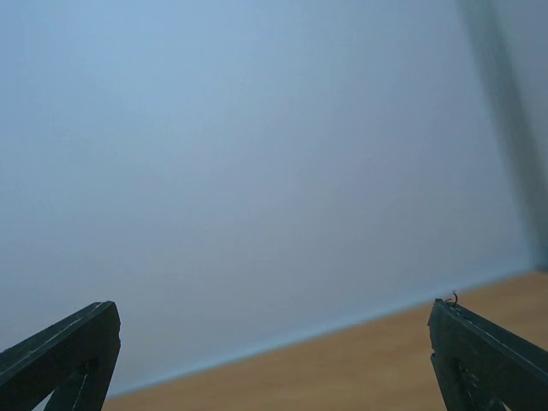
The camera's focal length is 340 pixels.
Estimate the camera's range to the spot at (52, 134). Use centimetres. No need to be exact. Answer in a sentence. Answer: It's about 56 cm away.
the depth at the spot at (164, 32) in centimetres? No need to be exact. Tell me briefly. Answer: 51 cm, roughly.
I want to know how far the spot at (484, 391) is from the camera. Use centimetres. No need to be exact. Answer in a sentence. Answer: It's roughly 8 cm from the lens.
